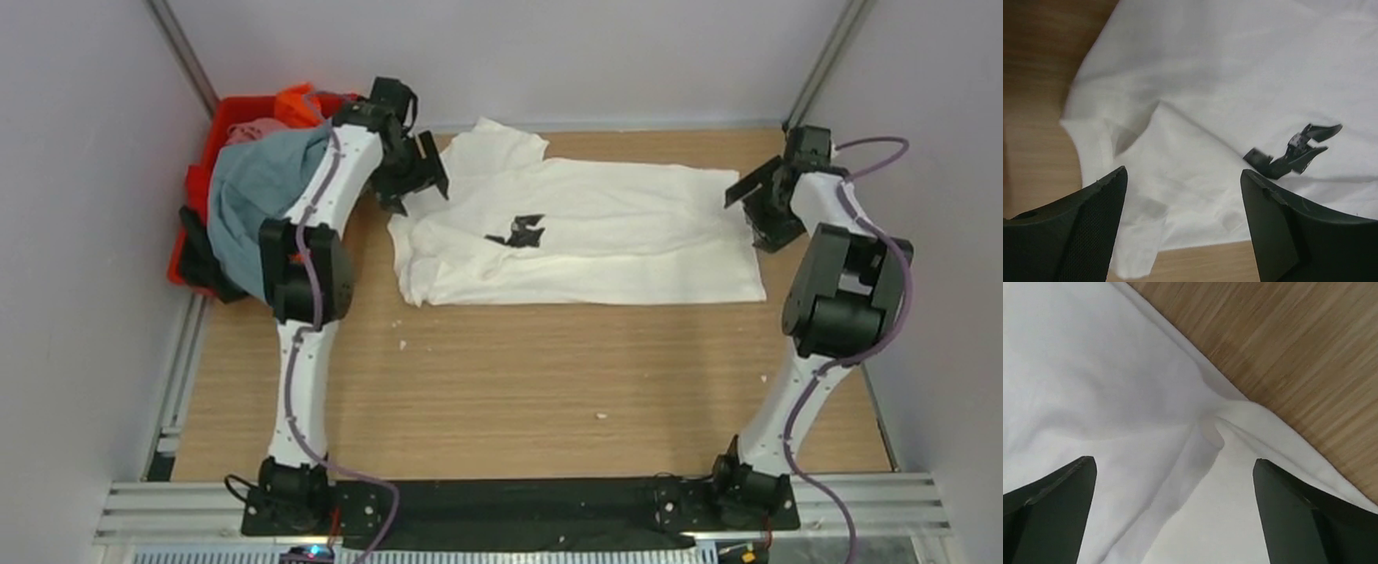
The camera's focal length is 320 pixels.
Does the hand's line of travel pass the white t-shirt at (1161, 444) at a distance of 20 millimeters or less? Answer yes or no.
no
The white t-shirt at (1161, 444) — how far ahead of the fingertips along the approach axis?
40 millimeters
